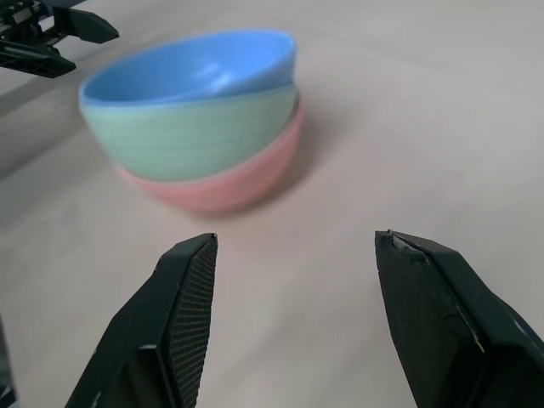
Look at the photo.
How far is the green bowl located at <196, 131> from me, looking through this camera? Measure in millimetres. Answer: Around 171 millimetres
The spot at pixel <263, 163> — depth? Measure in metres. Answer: Around 0.196 metres
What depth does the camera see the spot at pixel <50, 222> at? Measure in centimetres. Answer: Around 27.2 centimetres
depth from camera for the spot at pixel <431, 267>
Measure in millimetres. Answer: Around 70 millimetres
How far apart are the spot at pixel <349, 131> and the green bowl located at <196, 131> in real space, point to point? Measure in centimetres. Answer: Around 14.3 centimetres
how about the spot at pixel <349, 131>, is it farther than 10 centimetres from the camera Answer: Yes
